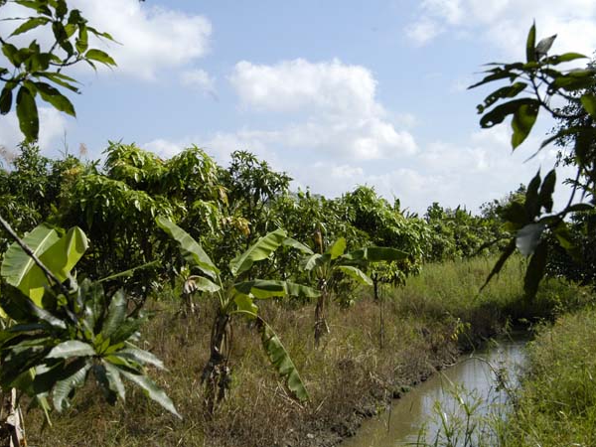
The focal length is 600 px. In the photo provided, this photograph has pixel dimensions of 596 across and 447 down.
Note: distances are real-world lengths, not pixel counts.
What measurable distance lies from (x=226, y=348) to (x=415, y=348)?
312 centimetres

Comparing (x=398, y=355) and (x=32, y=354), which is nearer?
(x=32, y=354)

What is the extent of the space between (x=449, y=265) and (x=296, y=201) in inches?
296

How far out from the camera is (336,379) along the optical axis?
21.5 feet

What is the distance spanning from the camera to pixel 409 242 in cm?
1076

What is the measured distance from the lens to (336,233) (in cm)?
880

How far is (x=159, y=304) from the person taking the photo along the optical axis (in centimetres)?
935

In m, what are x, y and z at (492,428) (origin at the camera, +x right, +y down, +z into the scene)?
(1.58, 1.67, 4.85)

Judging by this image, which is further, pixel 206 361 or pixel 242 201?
pixel 242 201

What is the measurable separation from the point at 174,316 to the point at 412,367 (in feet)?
10.8

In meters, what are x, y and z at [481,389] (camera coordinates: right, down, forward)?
(2.20, 2.00, 7.16)

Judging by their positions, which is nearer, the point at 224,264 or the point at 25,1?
the point at 25,1

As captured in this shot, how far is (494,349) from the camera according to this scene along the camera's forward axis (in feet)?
32.2

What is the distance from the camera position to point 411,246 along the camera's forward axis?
35.4ft

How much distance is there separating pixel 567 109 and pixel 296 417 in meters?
5.56

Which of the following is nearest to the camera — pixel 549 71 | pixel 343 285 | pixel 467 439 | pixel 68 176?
pixel 549 71

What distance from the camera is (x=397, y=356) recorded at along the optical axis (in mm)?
8071

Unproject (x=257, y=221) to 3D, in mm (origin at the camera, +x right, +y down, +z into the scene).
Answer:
(-538, -33, 7968)

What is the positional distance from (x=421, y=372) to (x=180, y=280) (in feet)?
11.6

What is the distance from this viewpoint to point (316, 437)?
18.9 ft

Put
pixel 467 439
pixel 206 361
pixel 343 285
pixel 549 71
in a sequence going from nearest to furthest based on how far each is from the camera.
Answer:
pixel 549 71 < pixel 467 439 < pixel 206 361 < pixel 343 285

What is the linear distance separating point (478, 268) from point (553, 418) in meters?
9.80

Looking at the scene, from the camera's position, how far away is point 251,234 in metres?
7.91
